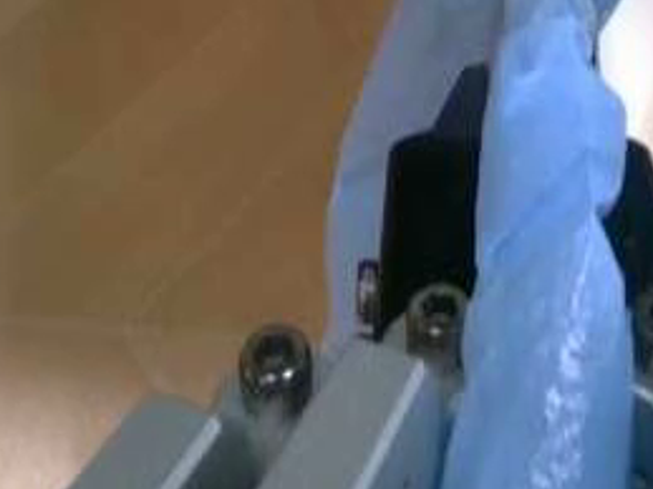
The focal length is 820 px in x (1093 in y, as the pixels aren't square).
In this picture, how far from the camera is the spot at <152, 18>? -> 925 mm
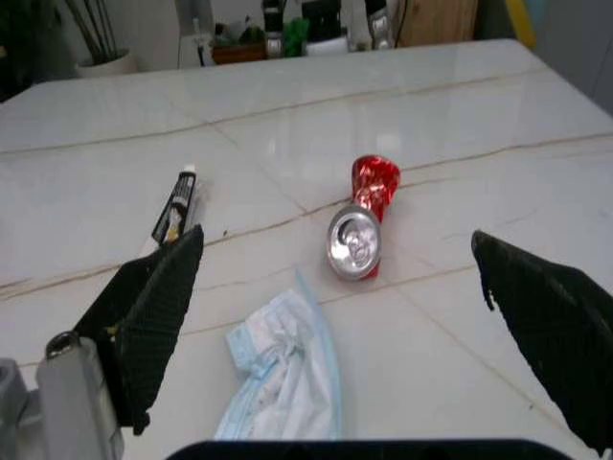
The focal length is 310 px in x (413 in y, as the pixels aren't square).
In this picture, how far from the camera is the spot at <66, 201>? -> 461 mm
